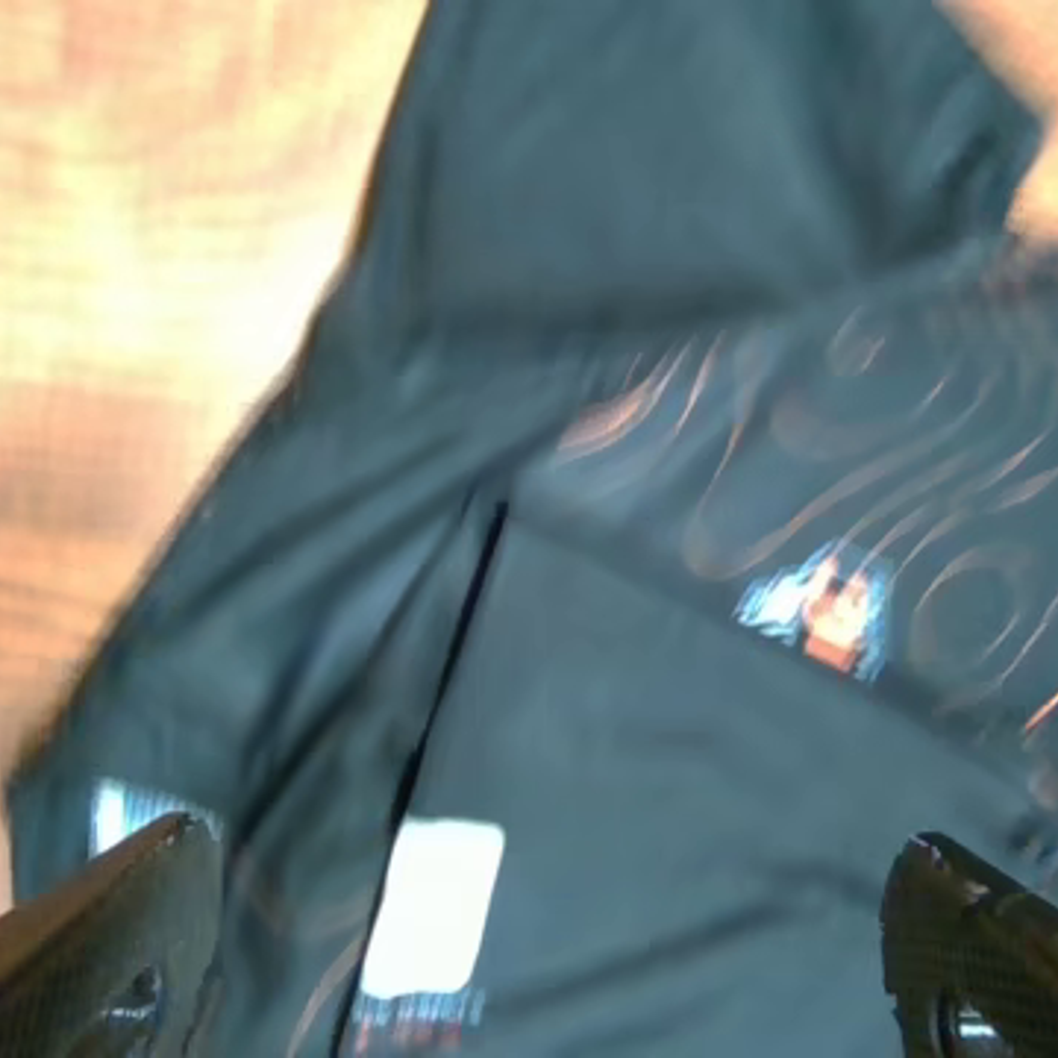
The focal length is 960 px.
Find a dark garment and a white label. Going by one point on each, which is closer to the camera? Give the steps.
Dark garment: pixel (780, 527), depth ≈ 28.2 cm
White label: pixel (448, 850), depth ≈ 24.8 cm
Comparison: 24.8 < 28.2
Answer: white label
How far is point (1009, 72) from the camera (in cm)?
31.5
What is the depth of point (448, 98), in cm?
25.6
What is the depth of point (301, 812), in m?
0.237
